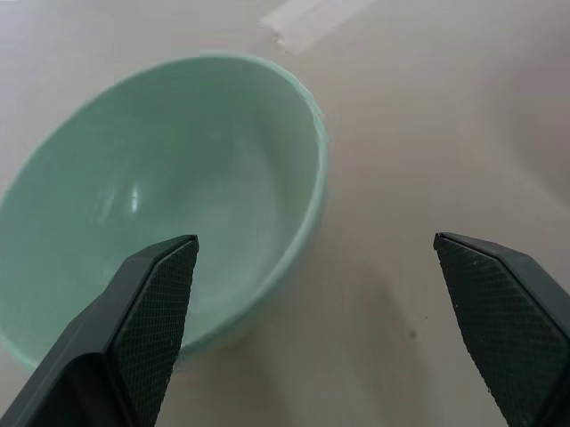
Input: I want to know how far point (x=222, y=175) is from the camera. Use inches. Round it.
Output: About 7 in.
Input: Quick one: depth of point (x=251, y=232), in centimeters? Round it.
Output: About 17 cm.
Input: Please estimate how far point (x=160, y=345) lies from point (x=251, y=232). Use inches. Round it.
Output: About 4 in.
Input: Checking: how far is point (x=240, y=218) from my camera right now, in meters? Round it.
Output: About 0.17 m.
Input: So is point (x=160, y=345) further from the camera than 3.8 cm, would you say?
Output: Yes.
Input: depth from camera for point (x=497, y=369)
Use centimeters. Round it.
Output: About 7 cm.
